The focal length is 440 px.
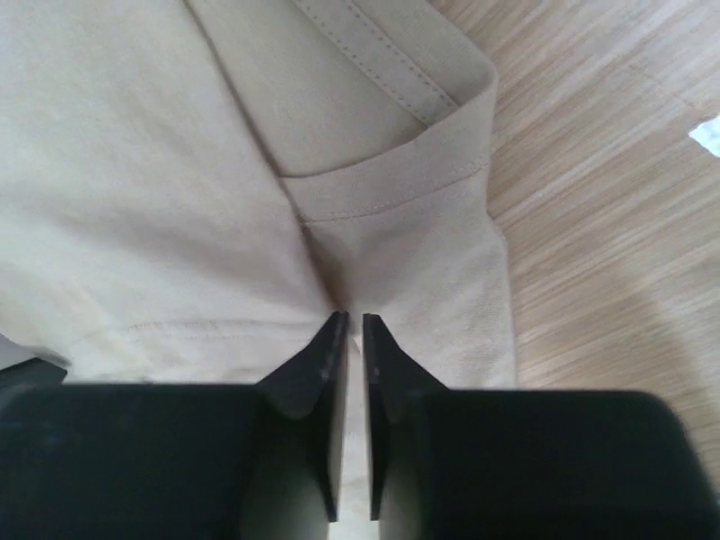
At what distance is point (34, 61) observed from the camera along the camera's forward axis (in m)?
0.142

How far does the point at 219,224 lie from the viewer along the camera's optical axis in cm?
16.0

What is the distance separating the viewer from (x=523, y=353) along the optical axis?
0.172 meters

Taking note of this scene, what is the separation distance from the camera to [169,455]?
3.1 cm

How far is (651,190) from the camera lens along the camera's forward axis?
0.127 meters

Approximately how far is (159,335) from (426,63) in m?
0.165

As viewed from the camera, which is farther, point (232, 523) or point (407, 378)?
point (407, 378)

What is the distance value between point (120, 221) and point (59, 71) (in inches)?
2.12

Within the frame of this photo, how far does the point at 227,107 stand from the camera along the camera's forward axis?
13.9cm

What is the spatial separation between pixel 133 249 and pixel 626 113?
6.94 inches

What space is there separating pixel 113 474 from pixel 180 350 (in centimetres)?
19.1

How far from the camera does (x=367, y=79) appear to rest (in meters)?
0.126

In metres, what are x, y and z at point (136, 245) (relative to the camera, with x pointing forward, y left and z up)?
(0.174, 0.090, 0.009)

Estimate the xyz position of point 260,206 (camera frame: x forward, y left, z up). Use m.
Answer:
(0.154, 0.035, 0.022)

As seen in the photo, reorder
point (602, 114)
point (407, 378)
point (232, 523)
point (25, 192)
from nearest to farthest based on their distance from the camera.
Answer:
point (232, 523)
point (407, 378)
point (602, 114)
point (25, 192)

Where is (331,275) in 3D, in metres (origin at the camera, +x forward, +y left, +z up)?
(0.166, 0.011, -0.002)

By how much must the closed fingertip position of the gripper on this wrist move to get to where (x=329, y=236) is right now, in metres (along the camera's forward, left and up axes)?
(0.006, 0.009, 0.029)

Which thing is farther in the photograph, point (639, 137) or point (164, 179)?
point (164, 179)

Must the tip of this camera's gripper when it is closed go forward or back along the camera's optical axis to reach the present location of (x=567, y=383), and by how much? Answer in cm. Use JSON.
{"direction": "forward", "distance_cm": 2.7}

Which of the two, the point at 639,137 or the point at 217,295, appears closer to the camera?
the point at 639,137

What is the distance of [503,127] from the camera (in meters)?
0.126

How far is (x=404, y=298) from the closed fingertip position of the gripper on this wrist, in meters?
0.023

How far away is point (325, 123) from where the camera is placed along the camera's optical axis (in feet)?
0.448

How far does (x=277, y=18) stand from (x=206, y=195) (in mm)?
64

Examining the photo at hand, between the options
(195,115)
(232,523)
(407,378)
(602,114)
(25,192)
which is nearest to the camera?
(232,523)

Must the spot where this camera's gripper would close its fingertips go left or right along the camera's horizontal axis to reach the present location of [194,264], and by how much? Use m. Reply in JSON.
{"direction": "left", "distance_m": 0.063}
